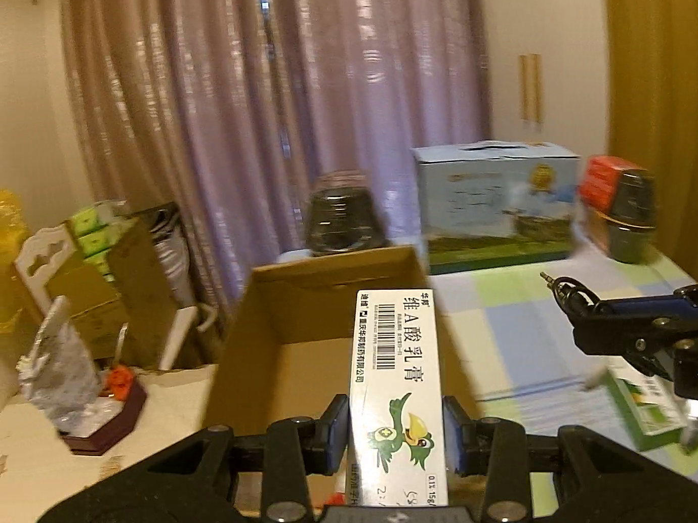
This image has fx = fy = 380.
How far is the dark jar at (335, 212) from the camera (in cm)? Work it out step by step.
Physical size ~ 10.7 cm
Edges: (305, 217), (375, 207)
Size in the image = sqrt((375 - 305)**2 + (217 - 207)**2) = 71 px
Depth = focal length * physical size / size in the image = 380 * 10.7 / 71 = 57.3 cm
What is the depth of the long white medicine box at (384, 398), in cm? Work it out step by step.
Physical size ~ 3.4 cm
Edges: (349, 400), (442, 397)
Size in the image = sqrt((442 - 349)**2 + (400 - 397)**2) = 93 px
Depth = focal length * physical size / size in the image = 380 * 3.4 / 93 = 13.9 cm
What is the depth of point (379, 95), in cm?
127.1
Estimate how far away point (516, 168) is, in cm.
54.4
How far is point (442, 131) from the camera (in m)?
1.357
